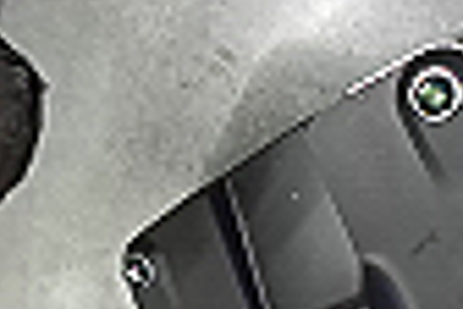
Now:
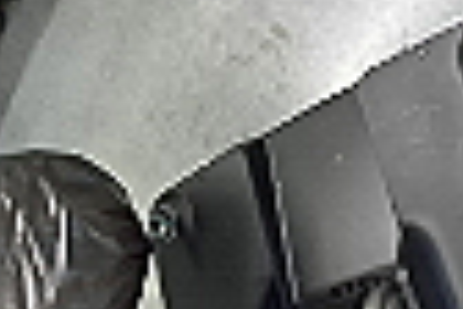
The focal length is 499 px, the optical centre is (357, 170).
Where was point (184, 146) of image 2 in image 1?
[147, 173]
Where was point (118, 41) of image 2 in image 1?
[64, 72]
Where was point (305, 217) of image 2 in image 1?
[274, 254]
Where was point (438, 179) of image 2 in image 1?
[389, 219]
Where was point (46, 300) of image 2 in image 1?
out of view
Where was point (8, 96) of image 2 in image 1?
out of view
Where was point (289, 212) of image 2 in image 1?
[258, 250]
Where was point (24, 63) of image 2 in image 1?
out of view
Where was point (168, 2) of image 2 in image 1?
[108, 30]
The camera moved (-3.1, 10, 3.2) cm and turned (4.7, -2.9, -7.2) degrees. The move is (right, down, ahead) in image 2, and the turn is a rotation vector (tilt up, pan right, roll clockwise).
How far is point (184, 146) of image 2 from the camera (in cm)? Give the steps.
Match in image 1: (147, 173)
Lens distortion: small
Without the rotation = (147, 173) rotated by (-4.7, 2.9, 7.2) degrees = (174, 189)
Disparity in y = 189 - 146 = 43 px
Pixels from centre = 189 - 170 = 19 px
Depth = (focal length * move down - pixels from centre * move ahead) / disparity = (499 * 10 - 19 * 3.2) / 43 = (4990 - 60.8) / 43 = 4929.2 / 43 = 114.6 cm
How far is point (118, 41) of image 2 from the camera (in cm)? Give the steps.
Match in image 1: (64, 72)
Lens distortion: small
Without the rotation = (64, 72) rotated by (-4.7, 2.9, 7.2) degrees = (112, 83)
Disparity in y = 83 - 41 = 42 px
Pixels from centre = 83 - 170 = -87 px
Depth = (focal length * move down - pixels from centre * move ahead) / disparity = (499 * 10 - (-87) * 3.2) / 42 = (4990 - (-278.4)) / 42 = 5268.4 / 42 = 125.4 cm
